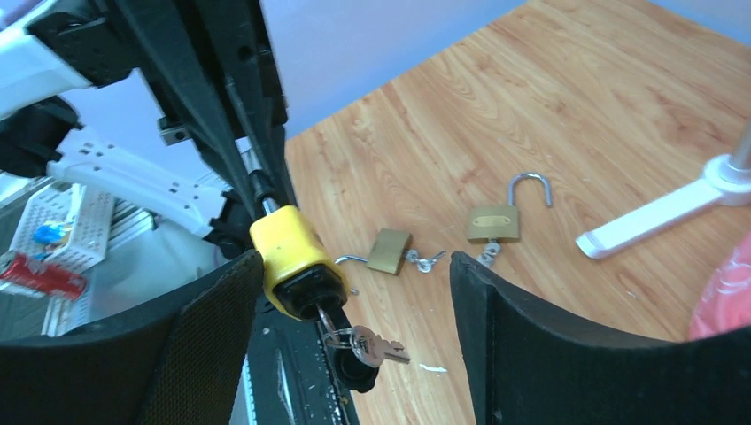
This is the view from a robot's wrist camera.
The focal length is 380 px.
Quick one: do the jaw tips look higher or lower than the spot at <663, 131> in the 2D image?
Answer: lower
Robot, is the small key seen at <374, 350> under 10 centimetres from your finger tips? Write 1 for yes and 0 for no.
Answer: 1
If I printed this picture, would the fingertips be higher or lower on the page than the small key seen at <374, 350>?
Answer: higher
